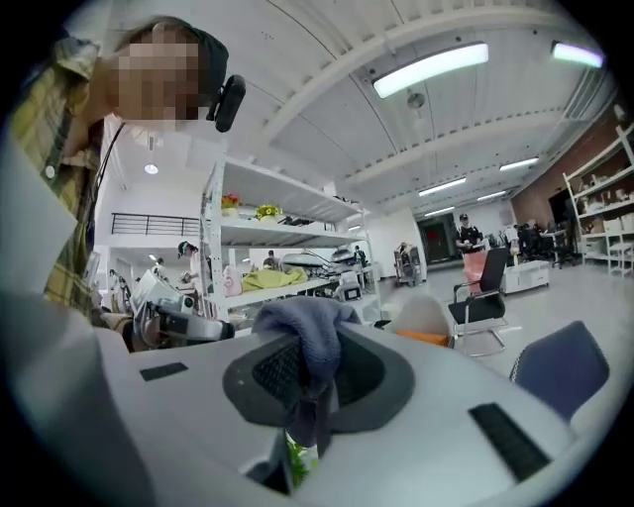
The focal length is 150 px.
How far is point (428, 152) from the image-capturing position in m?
2.043

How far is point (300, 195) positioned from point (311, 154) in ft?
4.312

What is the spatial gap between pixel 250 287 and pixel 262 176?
2.692 feet

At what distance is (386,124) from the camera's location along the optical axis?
169.6cm

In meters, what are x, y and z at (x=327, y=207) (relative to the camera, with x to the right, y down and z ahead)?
(0.074, -0.516, 1.868)

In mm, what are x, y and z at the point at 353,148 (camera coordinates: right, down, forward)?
(524, -1664, 2199)

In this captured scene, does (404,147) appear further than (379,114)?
Yes

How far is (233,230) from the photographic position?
840 millimetres

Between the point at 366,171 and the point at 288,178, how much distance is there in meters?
2.221

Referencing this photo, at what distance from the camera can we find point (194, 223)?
5.336m

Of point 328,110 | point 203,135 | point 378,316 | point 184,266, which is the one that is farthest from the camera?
point 184,266

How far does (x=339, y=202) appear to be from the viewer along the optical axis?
1.737m

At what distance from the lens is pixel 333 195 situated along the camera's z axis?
2666 millimetres

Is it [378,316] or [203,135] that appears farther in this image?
[378,316]

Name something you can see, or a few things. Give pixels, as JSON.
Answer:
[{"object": "cloth", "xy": [308, 332]}]

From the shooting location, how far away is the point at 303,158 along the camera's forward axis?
2203mm

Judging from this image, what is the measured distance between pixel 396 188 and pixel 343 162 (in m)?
2.050

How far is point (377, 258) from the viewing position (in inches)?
228.57
